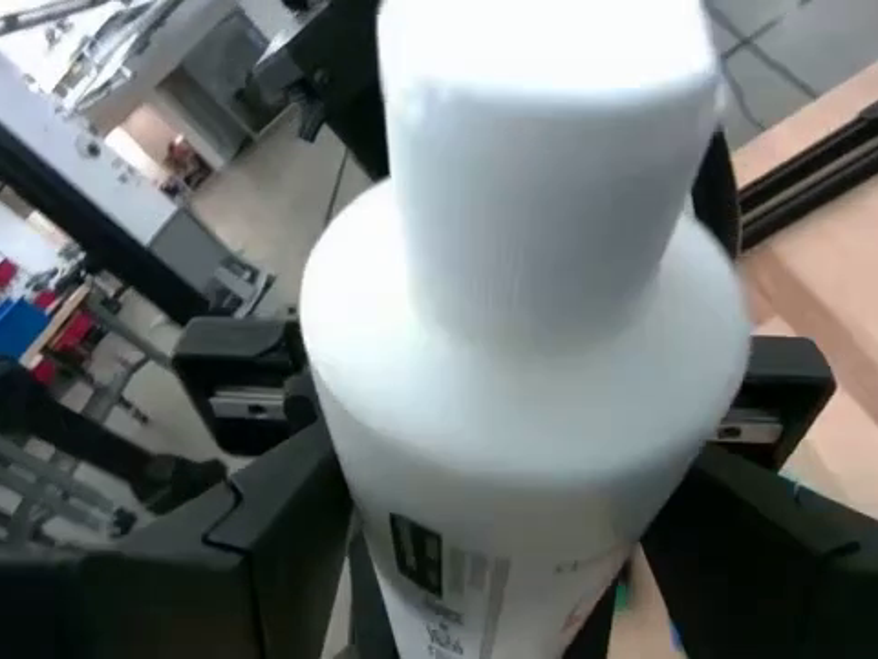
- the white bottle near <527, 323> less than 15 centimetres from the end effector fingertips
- Yes
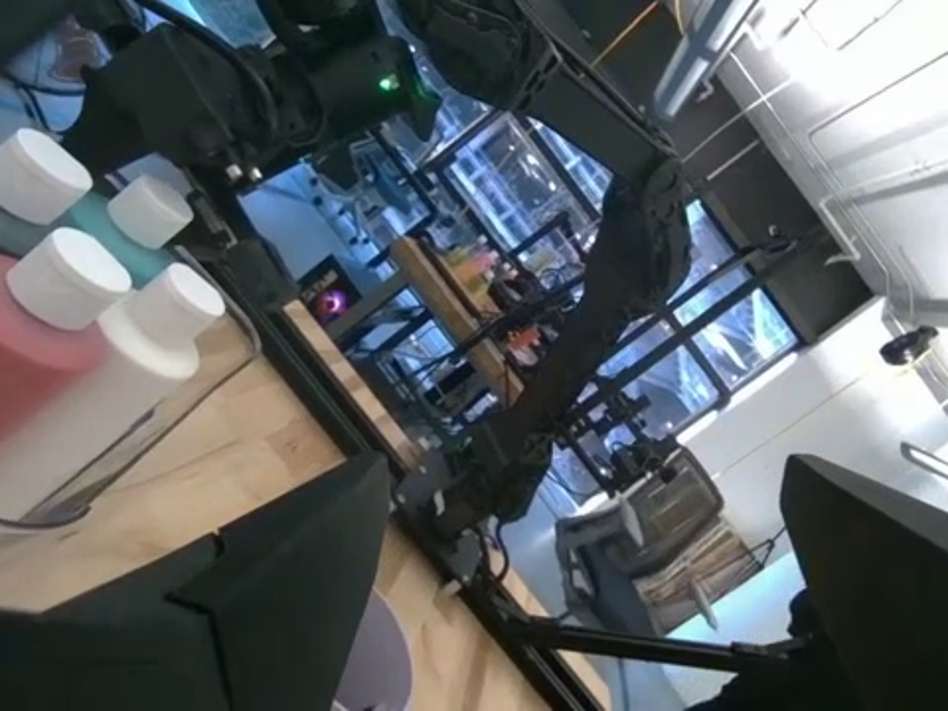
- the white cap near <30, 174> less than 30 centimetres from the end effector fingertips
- Yes
